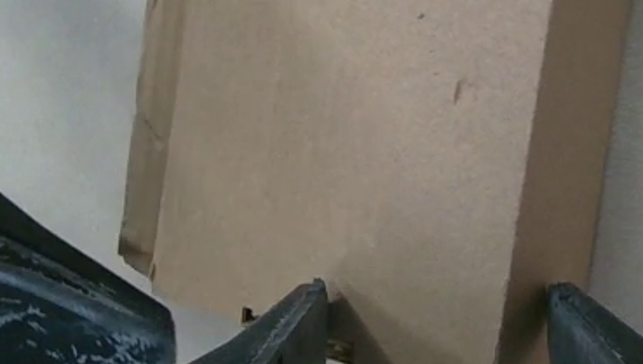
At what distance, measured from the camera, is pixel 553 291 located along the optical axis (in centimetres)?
14.1

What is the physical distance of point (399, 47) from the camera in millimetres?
147

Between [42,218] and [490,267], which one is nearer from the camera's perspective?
[490,267]

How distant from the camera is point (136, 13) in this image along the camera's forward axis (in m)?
0.28

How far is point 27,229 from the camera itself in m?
0.18

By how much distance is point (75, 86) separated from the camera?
306mm

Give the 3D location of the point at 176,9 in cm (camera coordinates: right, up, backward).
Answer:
(-3.4, 4.2, -18.9)

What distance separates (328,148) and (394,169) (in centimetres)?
1.7

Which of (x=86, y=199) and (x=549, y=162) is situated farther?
(x=86, y=199)

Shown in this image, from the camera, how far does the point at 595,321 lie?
11.3 centimetres

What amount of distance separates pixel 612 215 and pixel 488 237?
2.03 inches

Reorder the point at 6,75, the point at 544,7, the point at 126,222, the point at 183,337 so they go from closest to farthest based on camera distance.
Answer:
the point at 544,7, the point at 126,222, the point at 183,337, the point at 6,75

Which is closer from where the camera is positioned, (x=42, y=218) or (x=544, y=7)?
(x=544, y=7)

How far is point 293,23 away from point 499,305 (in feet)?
0.24

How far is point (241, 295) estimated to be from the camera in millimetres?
171

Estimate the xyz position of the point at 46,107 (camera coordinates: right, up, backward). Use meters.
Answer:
(-0.106, 0.030, -0.318)

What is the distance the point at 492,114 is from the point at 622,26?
5.3 cm

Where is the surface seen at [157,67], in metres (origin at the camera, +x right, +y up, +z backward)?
(-0.039, 0.028, -0.194)

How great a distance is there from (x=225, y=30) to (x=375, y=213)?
5.8cm

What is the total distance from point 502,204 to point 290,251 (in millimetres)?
50

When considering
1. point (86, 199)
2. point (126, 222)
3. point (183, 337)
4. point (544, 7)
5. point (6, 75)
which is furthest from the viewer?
point (6, 75)

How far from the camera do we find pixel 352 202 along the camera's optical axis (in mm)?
153

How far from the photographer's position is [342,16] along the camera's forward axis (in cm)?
15.6
